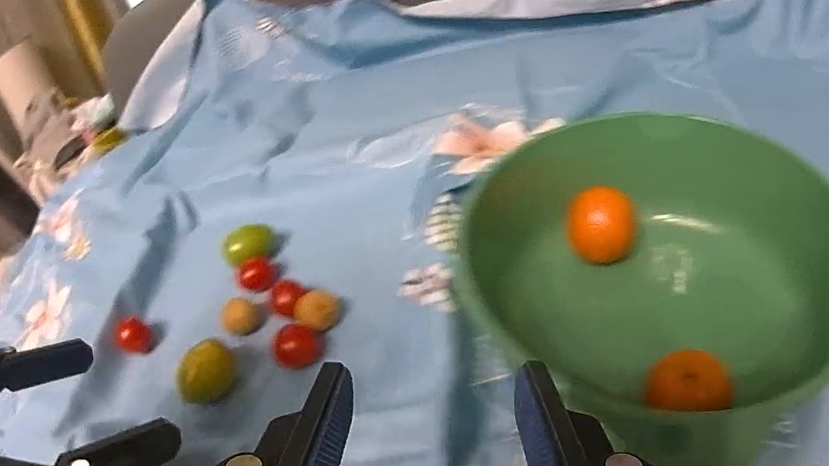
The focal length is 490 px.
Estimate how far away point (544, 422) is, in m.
0.091
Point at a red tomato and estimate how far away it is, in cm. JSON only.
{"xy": [296, 346], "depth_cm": 27.6}
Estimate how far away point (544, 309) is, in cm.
27.2
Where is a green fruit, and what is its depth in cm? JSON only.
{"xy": [204, 378], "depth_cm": 26.5}
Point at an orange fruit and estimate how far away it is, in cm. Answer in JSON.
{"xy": [600, 214], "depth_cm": 27.1}
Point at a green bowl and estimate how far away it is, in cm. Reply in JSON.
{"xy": [750, 264], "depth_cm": 25.2}
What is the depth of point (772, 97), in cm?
39.8
